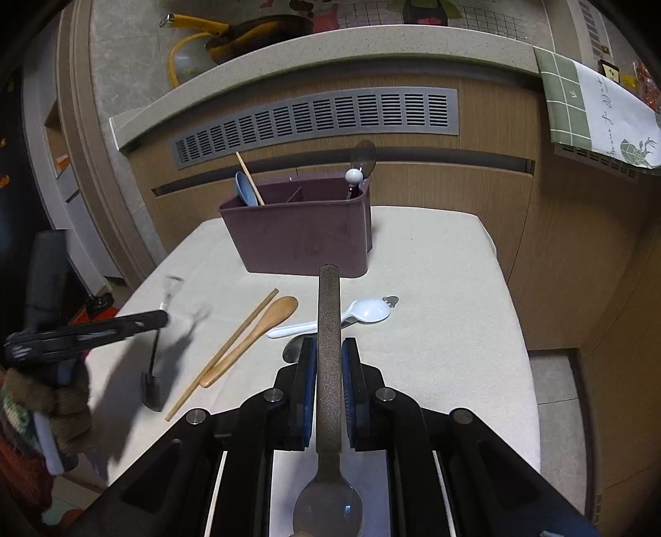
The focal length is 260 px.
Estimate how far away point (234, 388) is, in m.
0.218
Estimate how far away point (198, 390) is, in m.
0.219
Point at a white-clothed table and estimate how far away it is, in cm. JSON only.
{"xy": [434, 331], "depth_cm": 23.4}
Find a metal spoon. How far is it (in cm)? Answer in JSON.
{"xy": [364, 157], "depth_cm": 28.1}
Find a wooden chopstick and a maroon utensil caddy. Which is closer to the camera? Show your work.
Wooden chopstick: pixel (222, 352), depth ≈ 25.3 cm
Maroon utensil caddy: pixel (302, 236), depth ≈ 29.0 cm
Comparison: 25.3 < 29.0
Closer to the camera: wooden chopstick
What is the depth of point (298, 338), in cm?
25.3
